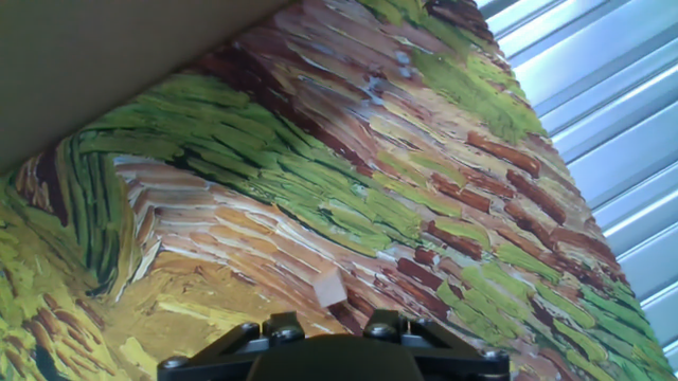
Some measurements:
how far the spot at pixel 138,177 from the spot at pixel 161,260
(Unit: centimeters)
6.3 centimeters

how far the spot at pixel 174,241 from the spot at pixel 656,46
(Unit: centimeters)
37.4 centimeters

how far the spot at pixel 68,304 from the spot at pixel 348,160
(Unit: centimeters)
22.9 centimeters

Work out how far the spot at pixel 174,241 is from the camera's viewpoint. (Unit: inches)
13.7 inches

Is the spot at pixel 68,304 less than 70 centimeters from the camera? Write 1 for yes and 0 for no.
1

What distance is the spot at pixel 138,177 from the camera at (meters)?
0.344 meters

